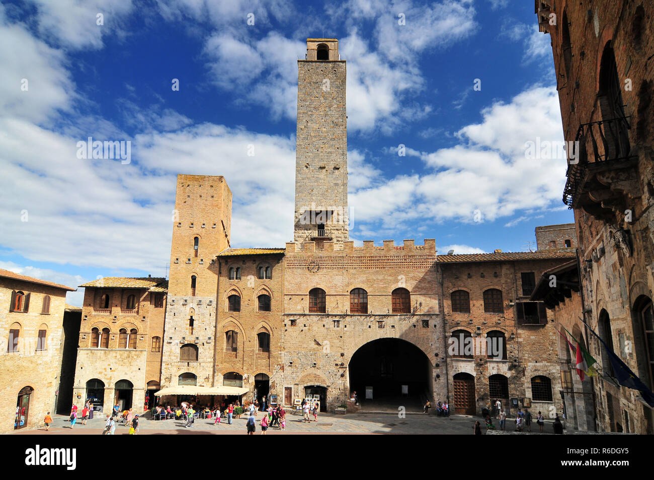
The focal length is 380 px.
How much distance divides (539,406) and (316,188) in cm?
2276

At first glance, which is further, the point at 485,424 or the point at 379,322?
the point at 379,322

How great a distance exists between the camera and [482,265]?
2703cm

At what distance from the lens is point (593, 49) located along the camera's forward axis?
9.35 metres

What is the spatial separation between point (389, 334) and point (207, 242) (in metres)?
15.8

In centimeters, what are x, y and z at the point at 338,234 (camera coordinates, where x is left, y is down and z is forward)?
(-101, -47, 3219)

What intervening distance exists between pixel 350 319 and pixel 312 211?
10.0 meters

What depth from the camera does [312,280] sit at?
94.1 feet

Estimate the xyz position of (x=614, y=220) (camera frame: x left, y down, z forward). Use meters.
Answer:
(-6.56, -0.45, 8.64)

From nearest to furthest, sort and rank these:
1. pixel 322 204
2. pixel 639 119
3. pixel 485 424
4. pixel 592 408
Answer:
1. pixel 639 119
2. pixel 592 408
3. pixel 485 424
4. pixel 322 204

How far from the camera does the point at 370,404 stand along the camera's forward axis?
92.3 feet

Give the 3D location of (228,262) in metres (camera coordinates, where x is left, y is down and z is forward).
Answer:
(7.82, 1.76, 30.08)

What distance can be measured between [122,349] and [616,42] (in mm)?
32493

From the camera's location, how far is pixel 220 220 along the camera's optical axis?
101 ft

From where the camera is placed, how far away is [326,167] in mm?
33219

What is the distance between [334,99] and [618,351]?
97.9ft

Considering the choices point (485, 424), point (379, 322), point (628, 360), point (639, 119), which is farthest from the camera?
point (379, 322)

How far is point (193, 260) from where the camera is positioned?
3011 cm

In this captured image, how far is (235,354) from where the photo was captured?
28188mm

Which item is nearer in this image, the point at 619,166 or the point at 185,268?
the point at 619,166

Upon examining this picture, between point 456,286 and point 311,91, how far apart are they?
21.5 m

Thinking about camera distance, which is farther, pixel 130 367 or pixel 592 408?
pixel 130 367

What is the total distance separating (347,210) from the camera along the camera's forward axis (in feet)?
107
